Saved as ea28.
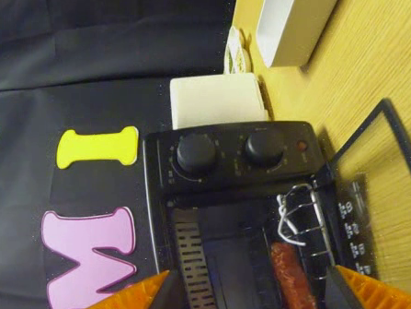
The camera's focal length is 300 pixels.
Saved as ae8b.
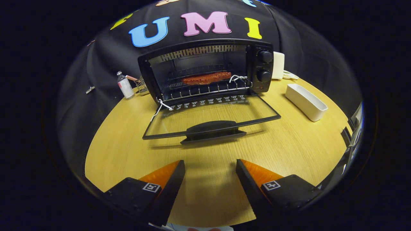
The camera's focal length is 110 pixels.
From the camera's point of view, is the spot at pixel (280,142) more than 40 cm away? no
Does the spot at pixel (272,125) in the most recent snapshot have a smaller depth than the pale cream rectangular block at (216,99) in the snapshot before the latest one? yes
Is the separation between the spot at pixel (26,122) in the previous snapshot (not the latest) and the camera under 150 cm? yes
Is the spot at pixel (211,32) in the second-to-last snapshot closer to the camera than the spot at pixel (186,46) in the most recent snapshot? no
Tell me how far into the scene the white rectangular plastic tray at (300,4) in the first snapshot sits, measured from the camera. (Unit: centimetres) 21.9
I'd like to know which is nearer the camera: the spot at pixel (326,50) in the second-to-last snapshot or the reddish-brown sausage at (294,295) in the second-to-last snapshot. reddish-brown sausage at (294,295) in the second-to-last snapshot
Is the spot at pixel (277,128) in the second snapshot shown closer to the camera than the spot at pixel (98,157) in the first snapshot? yes
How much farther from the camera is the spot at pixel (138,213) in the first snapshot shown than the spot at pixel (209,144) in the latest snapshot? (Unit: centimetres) 67.1
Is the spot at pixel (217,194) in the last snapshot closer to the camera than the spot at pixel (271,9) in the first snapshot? yes
